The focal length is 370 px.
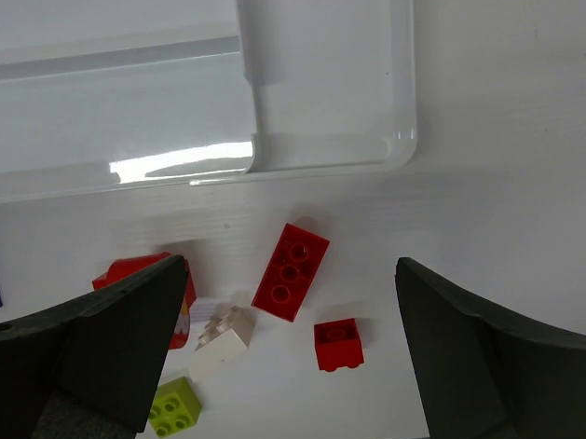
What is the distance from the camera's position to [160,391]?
0.925 ft

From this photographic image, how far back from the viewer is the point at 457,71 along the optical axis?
0.237 m

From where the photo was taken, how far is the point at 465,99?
24.0cm

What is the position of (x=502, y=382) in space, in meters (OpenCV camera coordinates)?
(0.040, 0.031, 0.069)

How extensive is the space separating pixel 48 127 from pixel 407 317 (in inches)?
10.24

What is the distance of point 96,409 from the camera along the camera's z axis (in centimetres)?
8.9

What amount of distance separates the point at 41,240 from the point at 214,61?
182 mm

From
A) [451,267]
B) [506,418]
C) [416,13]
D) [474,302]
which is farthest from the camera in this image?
[451,267]

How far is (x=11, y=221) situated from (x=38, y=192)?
0.107 feet

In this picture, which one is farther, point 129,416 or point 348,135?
point 348,135

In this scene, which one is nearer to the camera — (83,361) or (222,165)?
(83,361)

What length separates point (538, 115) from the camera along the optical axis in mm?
241

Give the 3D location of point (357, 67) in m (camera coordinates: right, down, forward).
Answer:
(0.042, -0.100, 0.238)

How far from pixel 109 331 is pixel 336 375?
227mm

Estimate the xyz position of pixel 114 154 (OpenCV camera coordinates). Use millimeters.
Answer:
(-123, -45, 254)

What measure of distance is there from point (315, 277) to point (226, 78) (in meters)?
0.151

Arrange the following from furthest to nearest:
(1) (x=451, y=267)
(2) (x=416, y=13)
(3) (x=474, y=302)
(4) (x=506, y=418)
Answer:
(1) (x=451, y=267) → (2) (x=416, y=13) → (3) (x=474, y=302) → (4) (x=506, y=418)

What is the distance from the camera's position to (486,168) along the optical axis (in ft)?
0.816

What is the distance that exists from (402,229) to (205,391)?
0.200 metres

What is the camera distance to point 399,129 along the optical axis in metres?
0.245

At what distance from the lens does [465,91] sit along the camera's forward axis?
0.239 metres

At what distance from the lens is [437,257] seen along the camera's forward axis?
10.35 inches

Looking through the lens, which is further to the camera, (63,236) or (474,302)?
(63,236)
